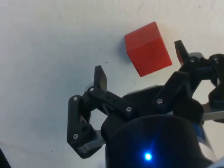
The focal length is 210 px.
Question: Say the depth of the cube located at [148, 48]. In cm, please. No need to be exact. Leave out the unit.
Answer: 28

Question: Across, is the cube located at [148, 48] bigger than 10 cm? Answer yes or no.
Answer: No.

